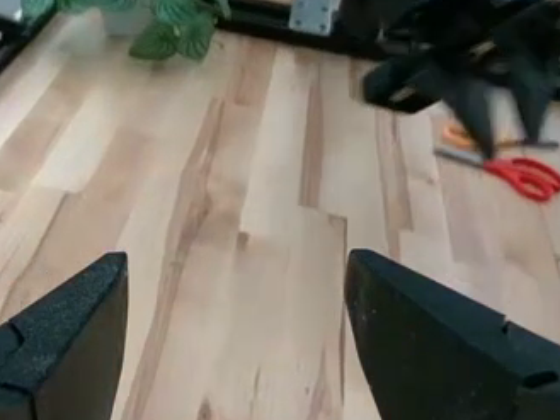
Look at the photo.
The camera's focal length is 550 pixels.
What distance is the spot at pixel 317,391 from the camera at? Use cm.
~36.4 centimetres
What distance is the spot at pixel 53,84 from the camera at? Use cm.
~52.6 centimetres
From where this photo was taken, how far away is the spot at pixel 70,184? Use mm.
~437 millimetres
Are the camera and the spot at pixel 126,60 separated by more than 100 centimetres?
no
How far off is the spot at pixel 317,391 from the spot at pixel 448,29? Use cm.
~25.8 centimetres
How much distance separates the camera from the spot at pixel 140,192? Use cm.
~44.9 centimetres
